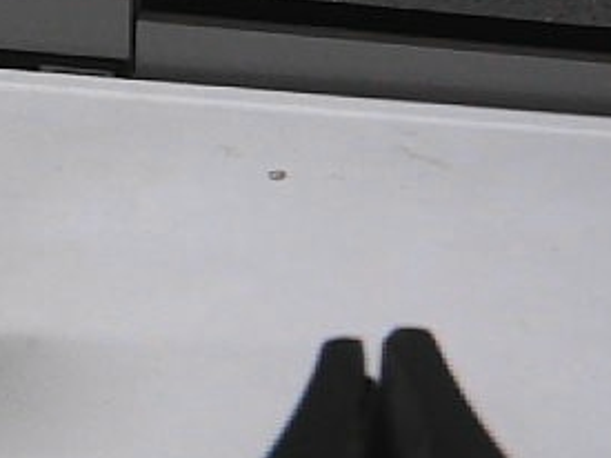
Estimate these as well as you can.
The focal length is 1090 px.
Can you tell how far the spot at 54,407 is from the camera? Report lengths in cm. About 37.7 centimeters from the camera.
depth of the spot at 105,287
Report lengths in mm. That's 434 millimeters.
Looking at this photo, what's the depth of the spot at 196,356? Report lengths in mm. It's roughly 404 millimeters from the lens.
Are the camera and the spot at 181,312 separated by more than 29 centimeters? Yes
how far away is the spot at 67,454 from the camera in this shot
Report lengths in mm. About 360 millimeters from the camera.
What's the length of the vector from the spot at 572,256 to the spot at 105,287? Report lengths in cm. ~19.8 centimeters
